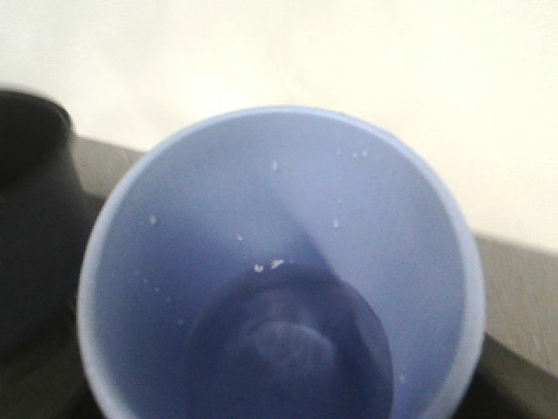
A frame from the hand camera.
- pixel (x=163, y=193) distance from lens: 10.9 centimeters
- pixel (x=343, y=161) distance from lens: 11.8 centimeters
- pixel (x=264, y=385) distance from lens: 12.4 centimeters
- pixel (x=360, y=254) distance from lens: 12.9 centimeters
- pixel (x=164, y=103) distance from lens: 46.1 centimeters
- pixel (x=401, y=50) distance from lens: 34.5 centimeters
